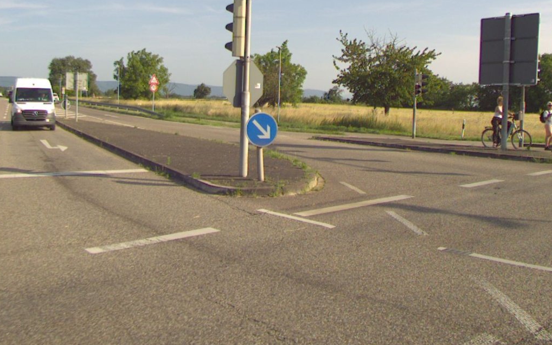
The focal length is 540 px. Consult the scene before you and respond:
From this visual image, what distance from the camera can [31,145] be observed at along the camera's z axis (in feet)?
57.6

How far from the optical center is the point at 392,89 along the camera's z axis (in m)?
46.3

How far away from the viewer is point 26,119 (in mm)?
25182

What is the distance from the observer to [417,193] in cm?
963

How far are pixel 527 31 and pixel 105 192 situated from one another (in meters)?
14.9

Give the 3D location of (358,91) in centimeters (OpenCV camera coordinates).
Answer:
(728, -694, 4767)

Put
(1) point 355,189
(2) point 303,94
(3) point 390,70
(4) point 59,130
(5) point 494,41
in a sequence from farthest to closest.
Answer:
(2) point 303,94
(3) point 390,70
(4) point 59,130
(5) point 494,41
(1) point 355,189

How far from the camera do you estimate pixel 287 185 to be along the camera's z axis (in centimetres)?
944

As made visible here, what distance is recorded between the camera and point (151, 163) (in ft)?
43.0

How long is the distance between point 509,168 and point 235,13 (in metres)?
7.90

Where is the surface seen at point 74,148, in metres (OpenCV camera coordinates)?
(-6.49, -0.74, 16.99)

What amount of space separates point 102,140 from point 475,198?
13.6 meters

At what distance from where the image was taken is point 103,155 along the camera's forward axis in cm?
1510

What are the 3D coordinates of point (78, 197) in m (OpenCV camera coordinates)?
(-3.17, 0.39, 8.58)

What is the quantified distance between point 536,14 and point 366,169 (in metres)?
9.05

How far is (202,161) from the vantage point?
40.9 feet

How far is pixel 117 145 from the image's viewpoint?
16.6 m

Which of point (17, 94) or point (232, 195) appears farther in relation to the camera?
point (17, 94)

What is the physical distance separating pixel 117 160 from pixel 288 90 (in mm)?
36156

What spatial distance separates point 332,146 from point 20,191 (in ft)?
40.1

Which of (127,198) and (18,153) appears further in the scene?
(18,153)

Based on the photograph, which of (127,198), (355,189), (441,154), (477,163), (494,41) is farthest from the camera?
(494,41)
